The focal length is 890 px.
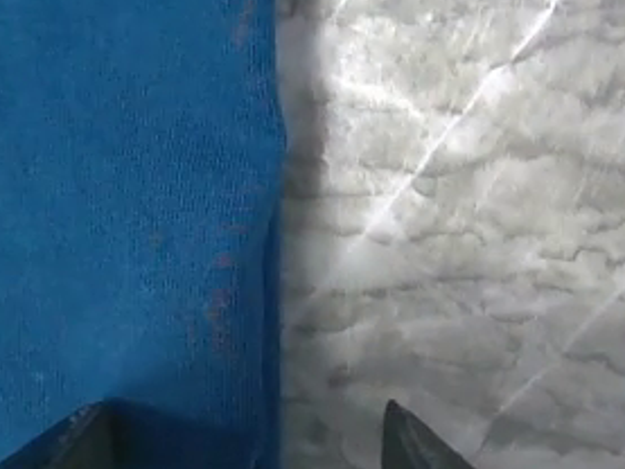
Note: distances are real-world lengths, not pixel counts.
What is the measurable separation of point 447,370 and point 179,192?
5.2cm

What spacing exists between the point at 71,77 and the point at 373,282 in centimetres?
5.8

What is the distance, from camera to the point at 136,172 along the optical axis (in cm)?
14.1

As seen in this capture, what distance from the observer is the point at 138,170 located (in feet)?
0.46

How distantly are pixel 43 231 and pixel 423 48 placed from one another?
0.225 ft

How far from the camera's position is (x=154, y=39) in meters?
0.14

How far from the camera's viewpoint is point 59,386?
155mm

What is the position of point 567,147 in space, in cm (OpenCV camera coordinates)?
(3.6, -1.2, 12.9)

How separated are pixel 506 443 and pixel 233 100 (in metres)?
0.07

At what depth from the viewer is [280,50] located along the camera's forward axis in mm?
138

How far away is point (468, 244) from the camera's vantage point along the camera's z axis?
13.8 cm

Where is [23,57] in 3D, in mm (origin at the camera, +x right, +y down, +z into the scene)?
(-46, -28, 142)

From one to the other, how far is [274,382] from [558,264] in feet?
0.16

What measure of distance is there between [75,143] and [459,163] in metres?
0.06

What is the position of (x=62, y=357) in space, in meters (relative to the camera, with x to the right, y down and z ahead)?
(-0.044, 0.022, 0.153)

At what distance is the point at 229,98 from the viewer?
0.440ft

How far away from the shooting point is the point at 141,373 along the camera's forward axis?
0.488 feet

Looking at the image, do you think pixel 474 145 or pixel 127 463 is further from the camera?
pixel 127 463

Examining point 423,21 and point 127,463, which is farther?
point 127,463

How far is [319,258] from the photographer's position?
0.479ft
